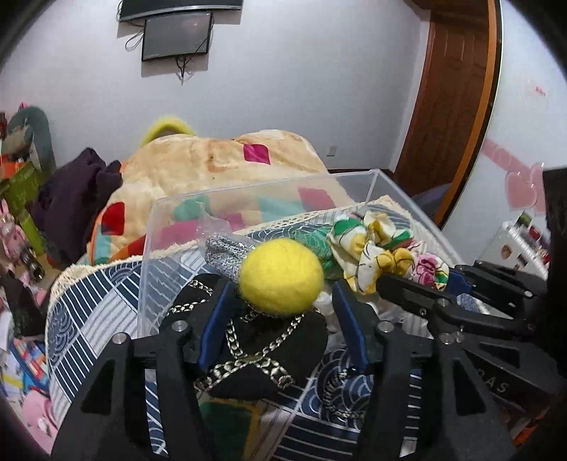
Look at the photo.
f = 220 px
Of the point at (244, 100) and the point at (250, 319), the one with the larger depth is the point at (244, 100).
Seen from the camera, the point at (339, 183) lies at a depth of 24 centimetres.
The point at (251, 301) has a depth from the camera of 11 centimetres.
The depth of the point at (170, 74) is 91 centimetres.
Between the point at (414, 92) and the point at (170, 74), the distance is 211 centimetres.
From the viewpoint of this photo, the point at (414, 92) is 156 centimetres away.
